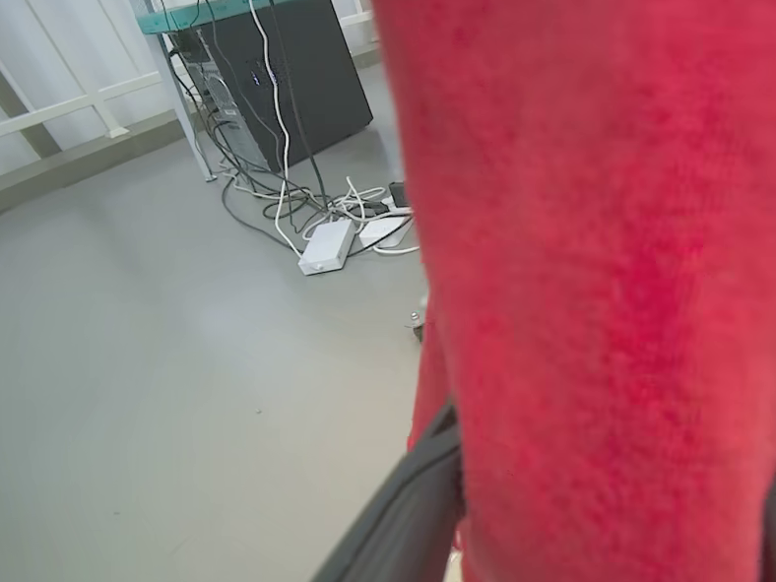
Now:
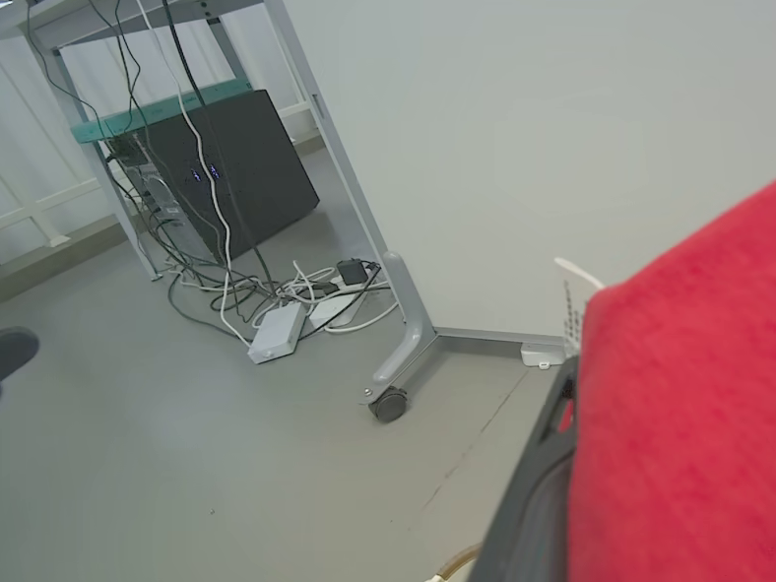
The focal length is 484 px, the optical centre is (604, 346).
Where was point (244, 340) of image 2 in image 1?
[296, 250]
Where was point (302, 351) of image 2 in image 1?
[351, 267]
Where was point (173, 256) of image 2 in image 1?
[228, 159]
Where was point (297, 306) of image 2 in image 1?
[348, 223]
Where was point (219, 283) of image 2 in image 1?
[272, 190]
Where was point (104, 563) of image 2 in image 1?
[151, 449]
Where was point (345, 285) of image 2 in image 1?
[395, 206]
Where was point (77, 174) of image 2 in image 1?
[138, 66]
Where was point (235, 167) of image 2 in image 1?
[295, 74]
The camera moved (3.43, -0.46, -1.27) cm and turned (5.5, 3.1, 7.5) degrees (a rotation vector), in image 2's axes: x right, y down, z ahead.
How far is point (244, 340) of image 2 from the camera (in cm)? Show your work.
In image 1: (296, 250)
Lens distortion: small
Without the rotation = (296, 250) rotated by (-5.5, -3.1, -7.5) degrees = (254, 338)
Disparity in x = 254 - 244 = 10 px
Pixels from centre = 254 - 604 = -350 px
Depth = (focal length · move right - pixels from centre · move ahead) / disparity = (484 · 3.43 - (-350) · (-1.27)) / 10 = (1660.12 - 444.5) / 10 = 1215.62 / 10 = 121.6 cm
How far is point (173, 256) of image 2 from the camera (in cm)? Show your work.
In image 1: (228, 159)
Lens distortion: too large to triangulate
Depth by eye ≈ 161.5 cm
